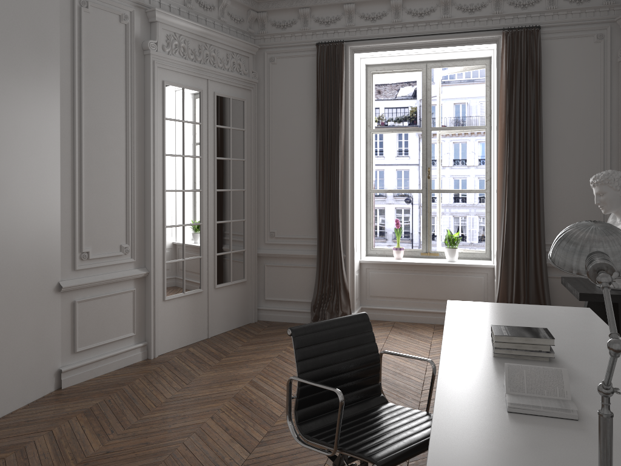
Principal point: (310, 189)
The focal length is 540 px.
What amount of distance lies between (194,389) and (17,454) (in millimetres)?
1272

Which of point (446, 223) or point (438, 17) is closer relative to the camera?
point (438, 17)

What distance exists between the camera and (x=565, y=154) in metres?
5.32

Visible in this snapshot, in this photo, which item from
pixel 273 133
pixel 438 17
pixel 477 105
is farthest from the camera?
pixel 477 105

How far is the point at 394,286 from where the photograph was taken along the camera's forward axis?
20.1 ft

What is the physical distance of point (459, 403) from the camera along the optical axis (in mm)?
1959

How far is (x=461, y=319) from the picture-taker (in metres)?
3.19

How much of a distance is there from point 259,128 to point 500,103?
2633 millimetres

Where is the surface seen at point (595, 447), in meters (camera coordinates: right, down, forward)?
(0.86, 0.78, 1.62)

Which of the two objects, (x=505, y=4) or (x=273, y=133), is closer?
(x=505, y=4)

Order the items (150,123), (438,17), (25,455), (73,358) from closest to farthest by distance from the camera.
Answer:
(25,455) < (73,358) < (150,123) < (438,17)

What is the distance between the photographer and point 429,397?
2.39 m

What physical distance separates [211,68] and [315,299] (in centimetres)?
269

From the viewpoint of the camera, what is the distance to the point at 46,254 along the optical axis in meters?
3.98

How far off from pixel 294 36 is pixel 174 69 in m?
1.62

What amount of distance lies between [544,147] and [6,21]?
4.79 m

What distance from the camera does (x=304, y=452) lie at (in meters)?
3.11

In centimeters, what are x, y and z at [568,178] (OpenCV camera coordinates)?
(256, -11, 532)

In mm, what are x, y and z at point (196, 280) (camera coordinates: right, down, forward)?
(-1132, 903, 5310)

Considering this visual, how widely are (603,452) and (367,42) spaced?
5.04 metres

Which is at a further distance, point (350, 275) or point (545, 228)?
point (350, 275)

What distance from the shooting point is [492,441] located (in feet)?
5.46

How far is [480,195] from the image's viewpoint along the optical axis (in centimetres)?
891
